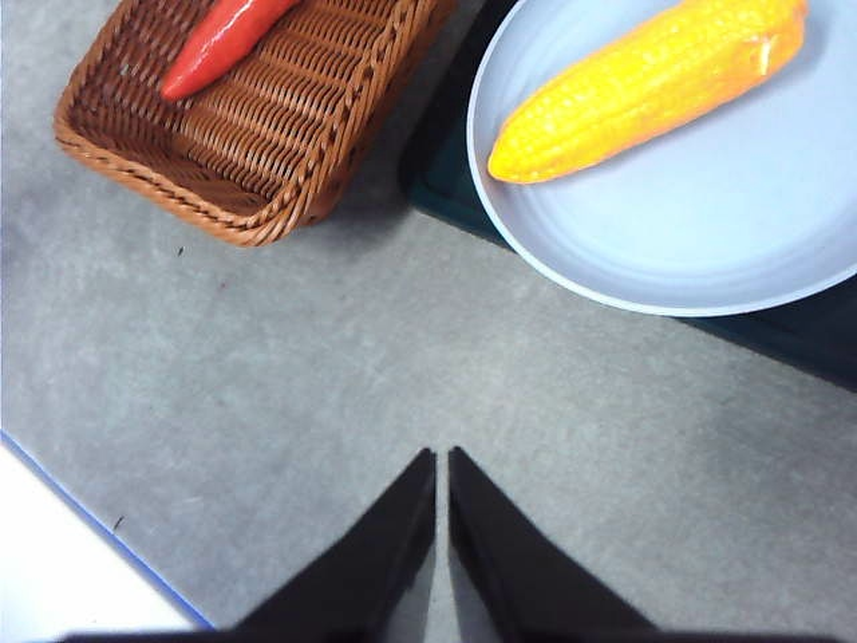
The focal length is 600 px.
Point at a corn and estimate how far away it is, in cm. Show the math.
Pixel: (648, 85)
Endpoints: (622, 36), (670, 130)
Size in pixels = √((670 − 622)² + (130 − 36)²) = 106 px
True size ≈ 4.3 cm
Distance = focal length × true size / size in pixels = 600 × 4.3 / 106 = 24.3 cm
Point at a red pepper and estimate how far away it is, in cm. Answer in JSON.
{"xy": [221, 44], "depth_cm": 34.8}
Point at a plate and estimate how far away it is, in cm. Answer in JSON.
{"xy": [670, 227], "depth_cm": 26.4}
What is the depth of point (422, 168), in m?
0.317
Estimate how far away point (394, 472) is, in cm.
28.2
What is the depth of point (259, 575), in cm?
29.1
